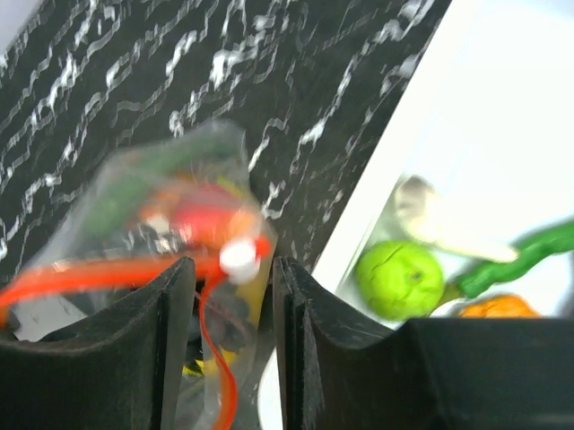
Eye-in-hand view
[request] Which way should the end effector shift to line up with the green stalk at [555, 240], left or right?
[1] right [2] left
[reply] 1
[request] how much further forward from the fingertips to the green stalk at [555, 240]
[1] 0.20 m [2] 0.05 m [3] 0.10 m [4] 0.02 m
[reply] 3
